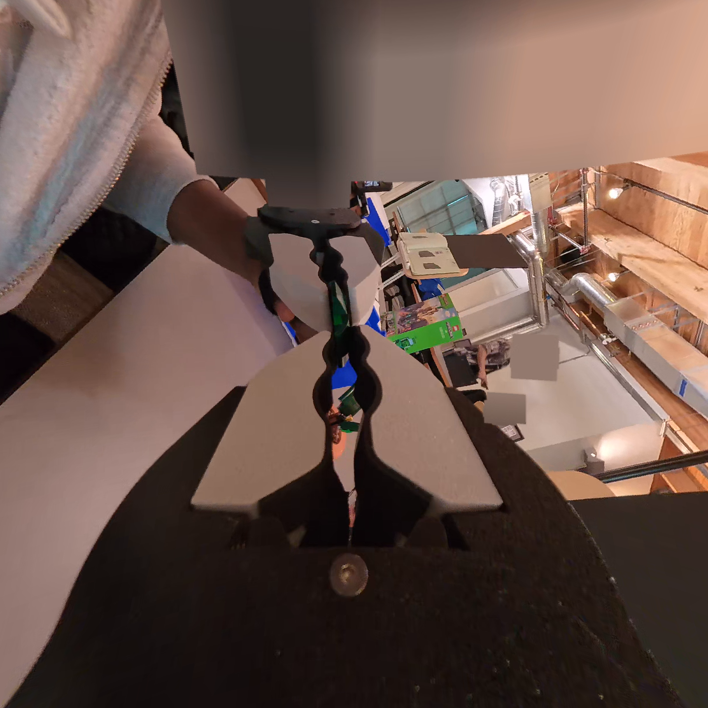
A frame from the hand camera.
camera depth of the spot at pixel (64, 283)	31.9 centimeters
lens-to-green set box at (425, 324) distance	105.7 centimeters
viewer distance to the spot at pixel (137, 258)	33.4 centimeters
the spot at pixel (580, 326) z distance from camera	497.4 centimeters
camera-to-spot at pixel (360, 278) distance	16.6 centimeters
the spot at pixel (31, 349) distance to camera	28.6 centimeters
